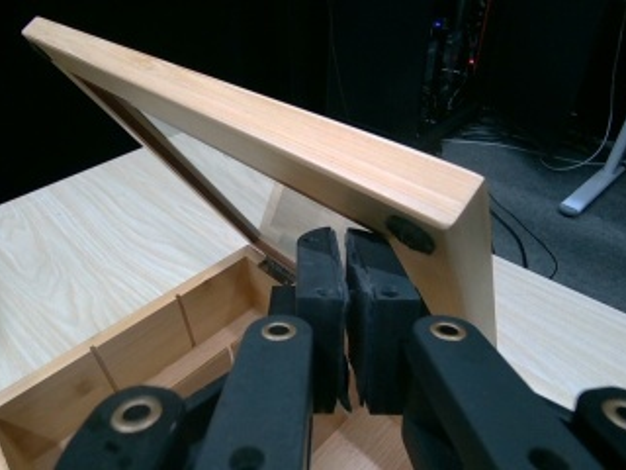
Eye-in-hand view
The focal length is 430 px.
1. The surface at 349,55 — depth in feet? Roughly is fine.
6 ft
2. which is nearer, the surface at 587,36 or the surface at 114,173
the surface at 114,173
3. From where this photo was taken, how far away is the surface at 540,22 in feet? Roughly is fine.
6 ft
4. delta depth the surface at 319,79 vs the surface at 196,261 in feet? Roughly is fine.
4 ft
